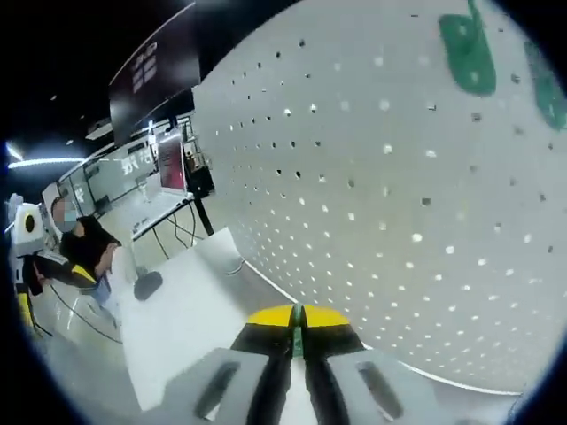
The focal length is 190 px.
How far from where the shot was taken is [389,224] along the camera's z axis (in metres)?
0.113

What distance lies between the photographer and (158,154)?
2.198 feet

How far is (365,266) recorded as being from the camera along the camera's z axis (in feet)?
0.482

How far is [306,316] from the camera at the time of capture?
0.091 m

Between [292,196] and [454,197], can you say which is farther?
[292,196]

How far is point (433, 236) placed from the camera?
91 mm

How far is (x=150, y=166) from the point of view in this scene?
3827 mm

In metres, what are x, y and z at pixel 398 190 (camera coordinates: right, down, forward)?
(0.061, -0.016, 0.098)

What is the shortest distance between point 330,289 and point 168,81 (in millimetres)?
643

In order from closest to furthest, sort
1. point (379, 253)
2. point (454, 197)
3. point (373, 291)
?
point (454, 197) < point (379, 253) < point (373, 291)

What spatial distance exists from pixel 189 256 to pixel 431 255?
21.12 inches

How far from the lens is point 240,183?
0.245m

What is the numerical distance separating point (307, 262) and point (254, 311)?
0.546 ft

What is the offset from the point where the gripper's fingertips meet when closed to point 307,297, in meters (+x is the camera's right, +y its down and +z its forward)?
(0.008, 0.064, 0.132)

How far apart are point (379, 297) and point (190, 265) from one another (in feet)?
1.480

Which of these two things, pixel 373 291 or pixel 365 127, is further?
pixel 373 291

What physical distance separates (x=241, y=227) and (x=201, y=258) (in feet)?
0.706

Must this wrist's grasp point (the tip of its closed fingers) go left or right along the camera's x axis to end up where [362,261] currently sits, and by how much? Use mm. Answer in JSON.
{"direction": "right", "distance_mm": 45}

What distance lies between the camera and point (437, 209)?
0.274 ft

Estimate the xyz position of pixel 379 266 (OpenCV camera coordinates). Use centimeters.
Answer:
(6.7, 3.9, 13.5)

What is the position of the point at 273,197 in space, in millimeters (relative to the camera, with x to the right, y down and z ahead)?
(-23, -21, 201)

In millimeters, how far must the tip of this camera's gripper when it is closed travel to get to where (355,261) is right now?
51

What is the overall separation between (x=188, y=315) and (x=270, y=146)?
0.343m

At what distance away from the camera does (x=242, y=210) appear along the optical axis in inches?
11.09

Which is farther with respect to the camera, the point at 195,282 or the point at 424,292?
the point at 195,282

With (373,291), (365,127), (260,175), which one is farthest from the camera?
(260,175)

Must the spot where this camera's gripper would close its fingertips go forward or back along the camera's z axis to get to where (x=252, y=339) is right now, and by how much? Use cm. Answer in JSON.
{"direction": "back", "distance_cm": 6.3}
